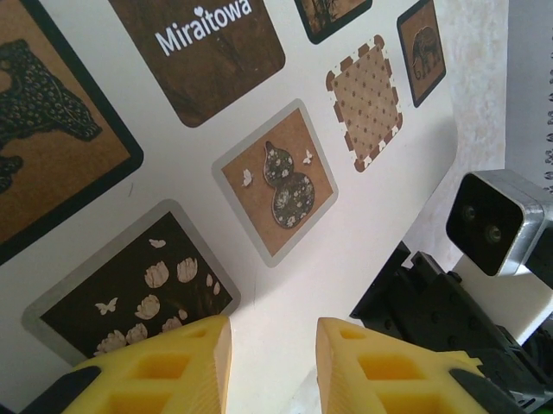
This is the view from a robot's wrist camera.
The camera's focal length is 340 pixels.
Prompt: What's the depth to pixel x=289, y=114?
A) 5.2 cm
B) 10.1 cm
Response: B)

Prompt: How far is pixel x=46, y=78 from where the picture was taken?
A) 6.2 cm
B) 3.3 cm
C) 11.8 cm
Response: A)

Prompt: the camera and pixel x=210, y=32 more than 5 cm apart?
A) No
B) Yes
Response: B)

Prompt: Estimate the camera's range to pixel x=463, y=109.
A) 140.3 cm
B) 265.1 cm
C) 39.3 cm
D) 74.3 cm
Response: C)

